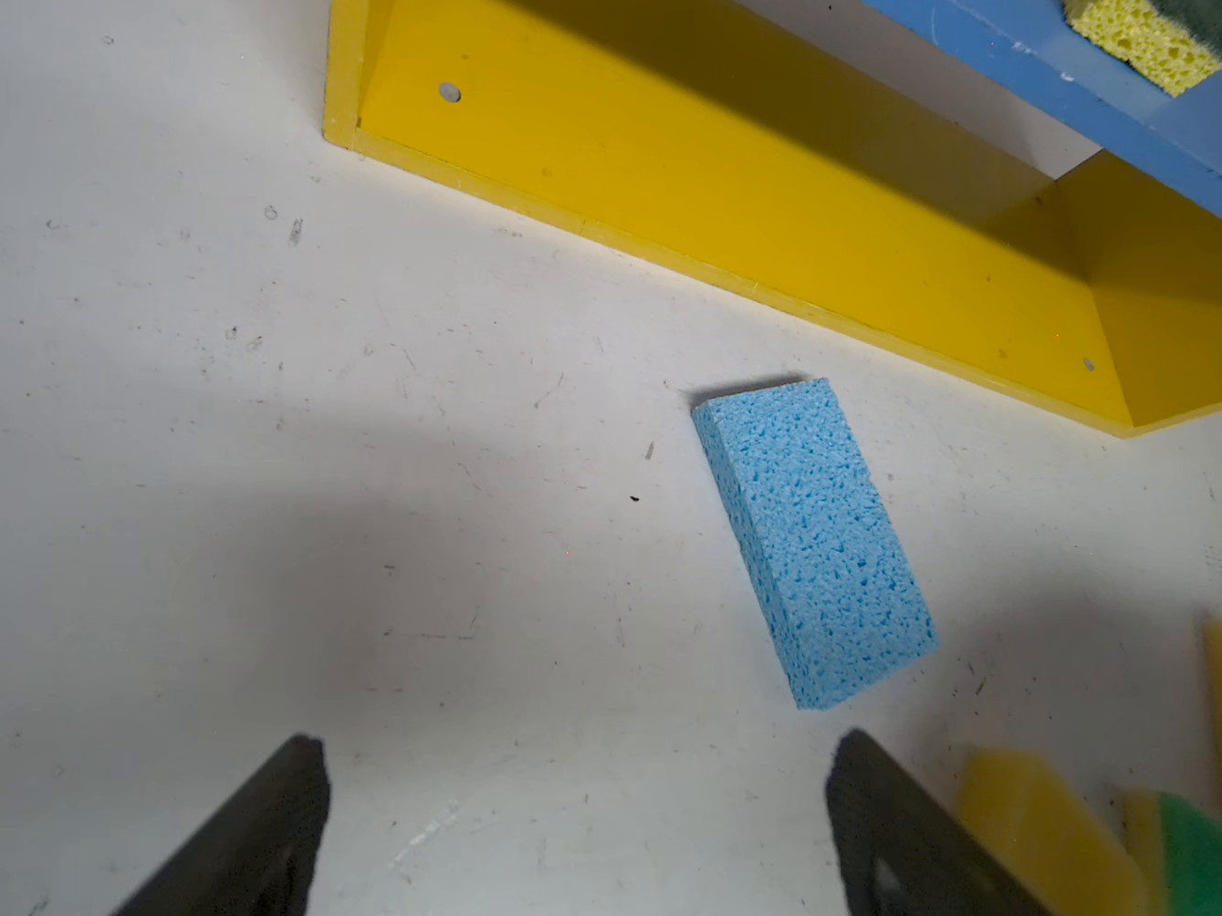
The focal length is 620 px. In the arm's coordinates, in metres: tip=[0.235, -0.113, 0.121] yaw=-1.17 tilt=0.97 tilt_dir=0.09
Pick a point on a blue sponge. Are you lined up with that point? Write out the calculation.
Blue sponge: pixel (811, 539)
Where the gripper would land, going straight down: (425, 737)
Gap right in the image: about 0.149 m
Gap up in the image: about 0.068 m
Image right, in the arm's axes = (cos(yaw), sin(yaw)) = (cos(-1.17), sin(-1.17)) = (0.390, -0.921)
Image up, in the arm's axes = (-sin(yaw), cos(yaw)) = (0.921, 0.390)
Move = gap right * image right + gap up * image up = 0.149 * (0.390, -0.921) + 0.068 * (0.921, 0.390) = (0.121, -0.111) m
New position = tip + move = (0.235, -0.113) + (0.121, -0.111) = (0.356, -0.224) m
Length of the move = sqrt(0.121^2 + (-0.111)^2) = 0.164 m
Lined up (within 0.02 m)? 0.164 >= 0.02, so no
